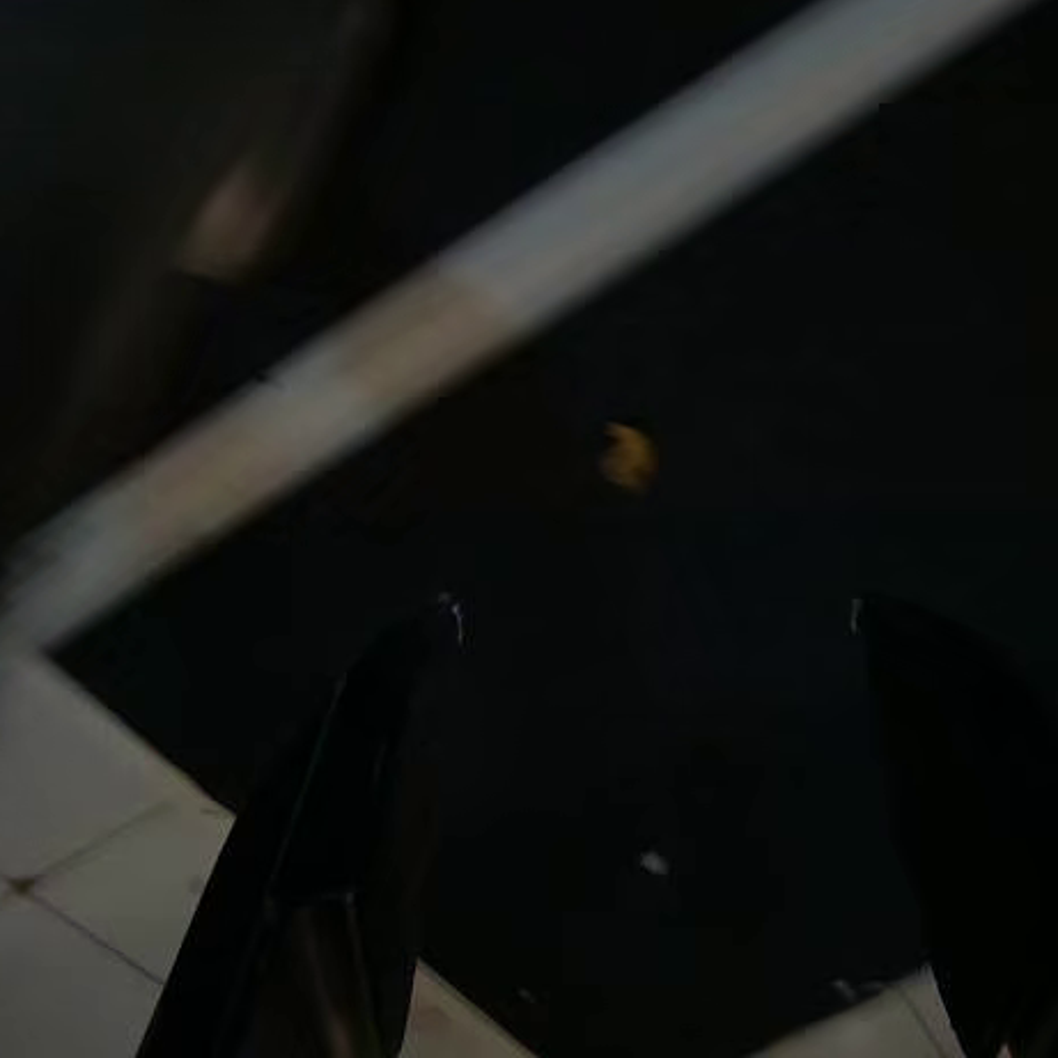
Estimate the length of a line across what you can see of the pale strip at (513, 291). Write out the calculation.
True size: about 5.2 cm
Opposite edges: (473, 231), (538, 329)
Size in pixels = sqrt((538 - 473)^2 + (329 - 231)^2) = 118 px
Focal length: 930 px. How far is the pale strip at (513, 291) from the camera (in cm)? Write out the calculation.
Depth = focal length * true size / size in pixels = 930 * 5.2 / 118 = 41.0 cm
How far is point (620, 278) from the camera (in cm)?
42.7
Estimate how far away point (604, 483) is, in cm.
45.5
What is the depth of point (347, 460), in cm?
43.9
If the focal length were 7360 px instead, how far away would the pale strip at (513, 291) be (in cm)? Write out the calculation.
Depth = focal length * true size / size in pixels = 7360 * 5.2 / 118 = 324.3 cm
